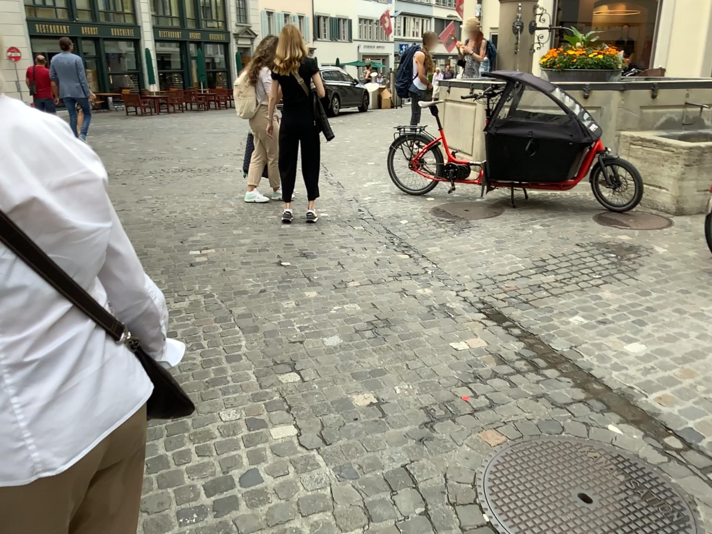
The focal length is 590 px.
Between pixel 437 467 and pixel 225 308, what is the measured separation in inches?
72.6

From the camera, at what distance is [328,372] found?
286cm

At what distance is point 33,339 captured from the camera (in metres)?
0.85

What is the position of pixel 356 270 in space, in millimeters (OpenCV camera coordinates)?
(44, 18, 4289)

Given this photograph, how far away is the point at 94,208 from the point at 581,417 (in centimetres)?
222

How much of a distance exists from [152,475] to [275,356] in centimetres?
99

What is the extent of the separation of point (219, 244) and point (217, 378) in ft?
7.17

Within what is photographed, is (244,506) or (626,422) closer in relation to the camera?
(244,506)

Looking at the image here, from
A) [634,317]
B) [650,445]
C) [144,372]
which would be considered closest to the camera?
[144,372]

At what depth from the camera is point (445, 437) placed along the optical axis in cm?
237

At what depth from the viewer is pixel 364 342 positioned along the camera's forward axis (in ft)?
10.4

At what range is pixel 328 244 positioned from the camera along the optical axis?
15.9 ft

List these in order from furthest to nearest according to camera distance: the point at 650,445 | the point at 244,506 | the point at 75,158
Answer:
the point at 650,445
the point at 244,506
the point at 75,158

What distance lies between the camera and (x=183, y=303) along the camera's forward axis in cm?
367

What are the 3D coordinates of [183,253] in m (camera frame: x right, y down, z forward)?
(-1.31, -0.11, 4.64)

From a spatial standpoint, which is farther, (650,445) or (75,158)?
(650,445)

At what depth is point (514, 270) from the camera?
13.7 feet

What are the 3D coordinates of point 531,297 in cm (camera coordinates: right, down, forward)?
(114, 19, 372)

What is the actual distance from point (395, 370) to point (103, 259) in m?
2.11

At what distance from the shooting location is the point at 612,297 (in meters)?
3.66

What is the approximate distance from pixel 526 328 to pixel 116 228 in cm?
277

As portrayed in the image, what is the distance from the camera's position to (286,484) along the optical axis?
82.7 inches
